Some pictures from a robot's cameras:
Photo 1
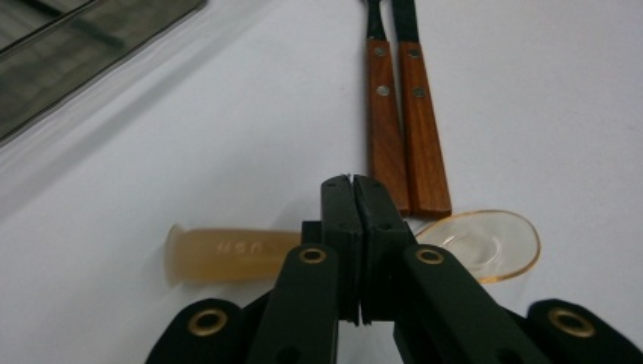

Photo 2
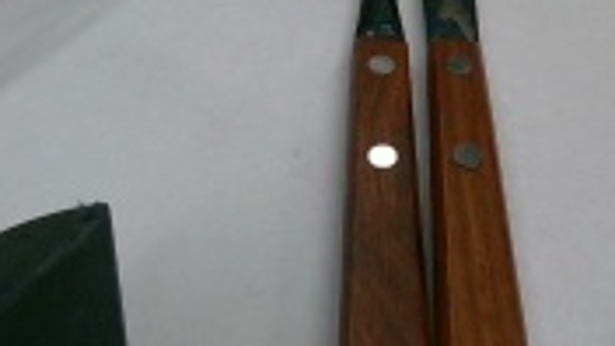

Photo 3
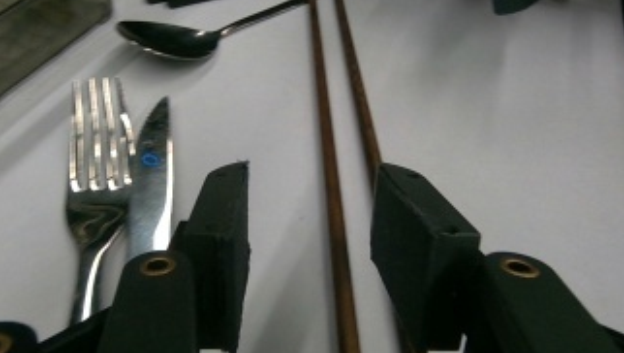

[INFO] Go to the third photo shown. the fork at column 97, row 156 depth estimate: 152 millimeters
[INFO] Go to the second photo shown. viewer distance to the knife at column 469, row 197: 146 millimeters
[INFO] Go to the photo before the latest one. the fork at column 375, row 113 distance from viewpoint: 161 millimeters
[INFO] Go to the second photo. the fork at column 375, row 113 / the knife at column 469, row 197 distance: 29 millimeters
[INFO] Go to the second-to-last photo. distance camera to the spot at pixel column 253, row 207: 159 millimeters
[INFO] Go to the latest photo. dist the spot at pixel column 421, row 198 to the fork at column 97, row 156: 124 millimeters
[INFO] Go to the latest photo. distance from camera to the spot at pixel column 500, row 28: 255 millimeters
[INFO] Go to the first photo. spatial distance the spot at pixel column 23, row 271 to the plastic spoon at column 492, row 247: 178 millimeters
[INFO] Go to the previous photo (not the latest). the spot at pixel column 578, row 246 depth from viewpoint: 150 millimeters
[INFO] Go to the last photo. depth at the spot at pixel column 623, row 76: 242 millimeters
